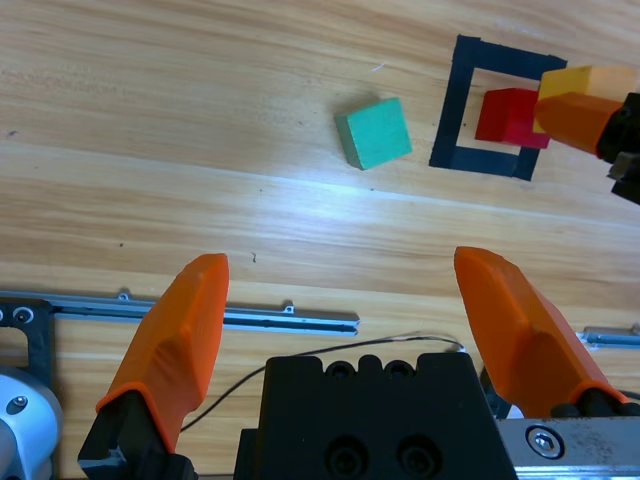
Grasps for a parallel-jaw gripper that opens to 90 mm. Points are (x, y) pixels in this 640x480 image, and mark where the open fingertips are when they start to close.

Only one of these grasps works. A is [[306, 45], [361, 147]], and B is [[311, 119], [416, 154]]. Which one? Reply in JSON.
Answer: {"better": "B", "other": "finger_hits_object"}

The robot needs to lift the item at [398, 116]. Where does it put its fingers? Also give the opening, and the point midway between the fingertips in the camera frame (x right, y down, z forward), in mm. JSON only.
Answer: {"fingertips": [[354, 87], [379, 175]], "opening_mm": 70, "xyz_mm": [38, -86, 305]}

